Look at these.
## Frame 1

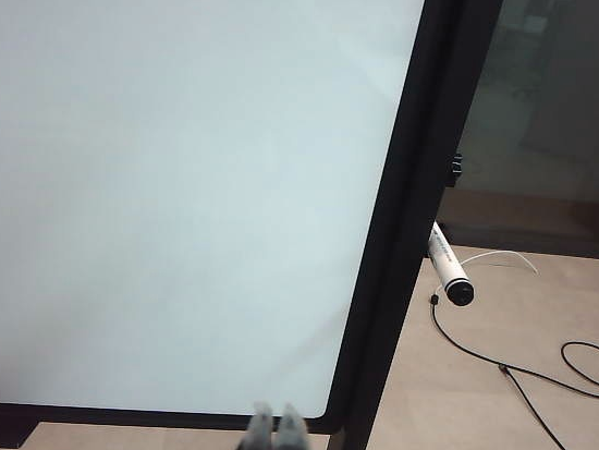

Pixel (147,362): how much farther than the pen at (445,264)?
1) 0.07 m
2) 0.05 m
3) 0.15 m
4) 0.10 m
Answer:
1
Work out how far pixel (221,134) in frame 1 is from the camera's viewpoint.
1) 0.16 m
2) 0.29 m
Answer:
2
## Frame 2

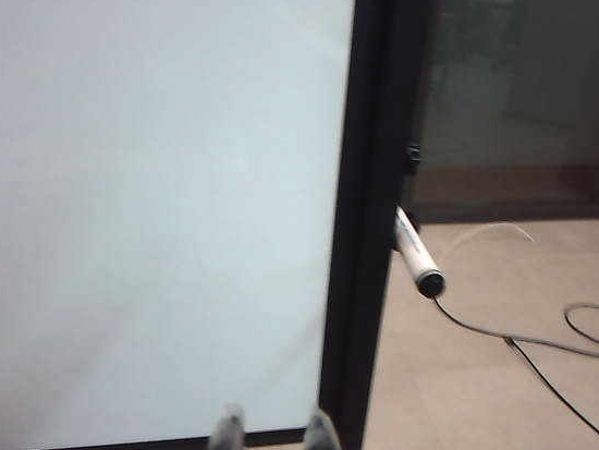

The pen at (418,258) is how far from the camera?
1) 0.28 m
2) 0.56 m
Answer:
1
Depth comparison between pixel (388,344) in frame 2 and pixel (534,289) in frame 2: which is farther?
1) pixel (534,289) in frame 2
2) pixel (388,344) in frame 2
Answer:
1
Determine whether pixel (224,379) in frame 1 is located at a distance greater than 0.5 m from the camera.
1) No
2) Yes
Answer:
1
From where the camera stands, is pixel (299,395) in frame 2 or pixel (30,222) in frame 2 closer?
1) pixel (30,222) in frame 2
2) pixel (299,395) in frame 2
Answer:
1
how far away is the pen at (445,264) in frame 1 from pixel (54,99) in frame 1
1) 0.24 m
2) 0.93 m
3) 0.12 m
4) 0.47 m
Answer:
1
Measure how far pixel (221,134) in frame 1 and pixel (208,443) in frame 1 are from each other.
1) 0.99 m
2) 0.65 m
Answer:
1
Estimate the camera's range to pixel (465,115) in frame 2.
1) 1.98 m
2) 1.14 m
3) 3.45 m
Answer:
1
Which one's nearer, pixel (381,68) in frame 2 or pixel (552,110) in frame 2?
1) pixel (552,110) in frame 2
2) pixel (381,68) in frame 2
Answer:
2
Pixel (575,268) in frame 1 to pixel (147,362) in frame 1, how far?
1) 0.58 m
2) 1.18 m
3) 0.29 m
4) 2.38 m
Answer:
4
